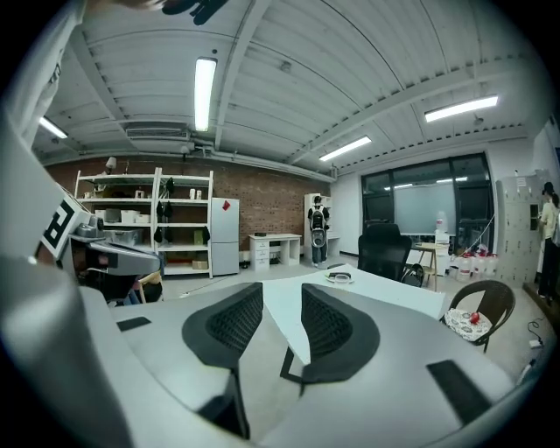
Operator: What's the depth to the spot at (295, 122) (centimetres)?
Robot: Approx. 215.3 cm.
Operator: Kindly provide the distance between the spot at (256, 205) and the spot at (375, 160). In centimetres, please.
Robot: Approx. 352.0 cm.
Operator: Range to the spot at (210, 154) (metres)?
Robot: Approx. 2.541 m.
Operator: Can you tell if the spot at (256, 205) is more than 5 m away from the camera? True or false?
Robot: False.
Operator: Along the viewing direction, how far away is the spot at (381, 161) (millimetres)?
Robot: Approx. 2930 mm.
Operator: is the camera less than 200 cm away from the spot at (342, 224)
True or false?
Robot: False.
